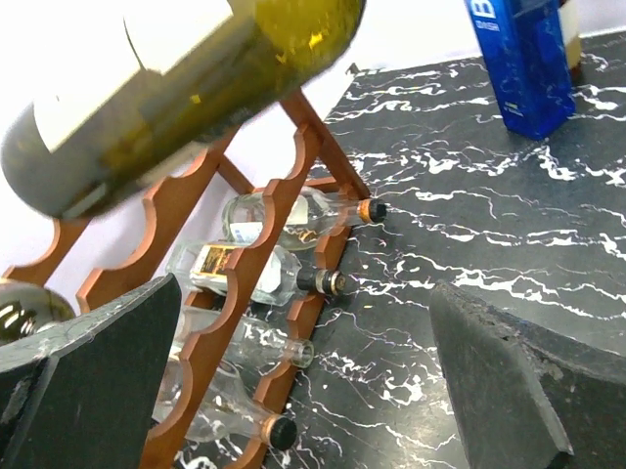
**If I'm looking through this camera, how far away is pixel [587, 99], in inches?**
roughly 20.0 inches

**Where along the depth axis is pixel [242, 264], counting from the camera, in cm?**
roughly 42.6 centimetres

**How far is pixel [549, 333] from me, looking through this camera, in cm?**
roughly 9.5 centimetres

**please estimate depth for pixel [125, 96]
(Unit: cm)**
roughly 17.8 centimetres

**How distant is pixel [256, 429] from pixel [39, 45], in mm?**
roughly 517 millimetres

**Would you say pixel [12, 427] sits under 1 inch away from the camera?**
nope

